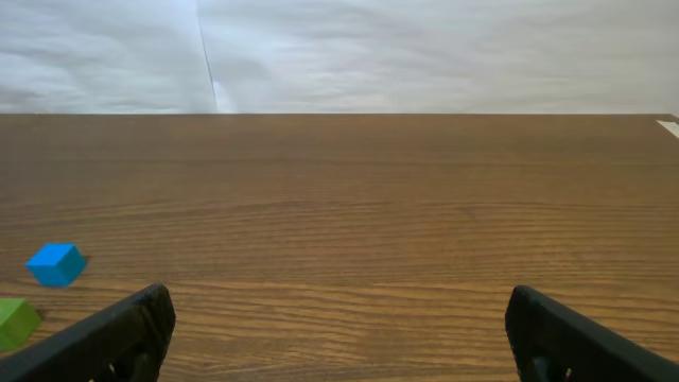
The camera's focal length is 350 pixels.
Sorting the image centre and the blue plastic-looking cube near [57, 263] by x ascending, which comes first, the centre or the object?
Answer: The object.
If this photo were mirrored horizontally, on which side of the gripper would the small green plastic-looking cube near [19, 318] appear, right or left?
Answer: Right.
